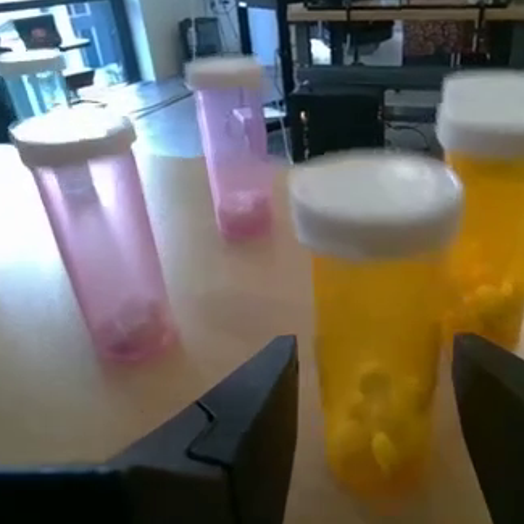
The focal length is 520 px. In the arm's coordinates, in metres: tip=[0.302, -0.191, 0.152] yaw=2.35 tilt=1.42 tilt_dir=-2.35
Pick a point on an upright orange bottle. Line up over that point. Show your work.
Upright orange bottle: pixel (371, 323)
Spot straight below the gripper: (384, 354)
Error right in the picture ≈ -0.003 m
Error up in the picture ≈ -0.018 m (measured in the arm's xy plane; from this camera angle, the point appears above the landing spot)
Picture right, in the arm's axes = (cos(yaw), sin(yaw)) = (cos(2.35), sin(2.35)) = (-0.703, 0.711)
Picture up, in the arm's axes = (-sin(yaw), cos(yaw)) = (-0.711, -0.703)
Move = error right · picture right + error up · picture up = -0.003 · (-0.703, 0.711) + (-0.018) · (-0.711, -0.703) = (0.015, 0.011) m
Goal = tip + move = (0.302, -0.191) + (0.015, 0.011) = (0.317, -0.180) m
Length of the move = √(0.015² + 0.011²) = 0.019 m
Lined up before the move (within 0.02 m)? 0.019 < 0.02, so yes
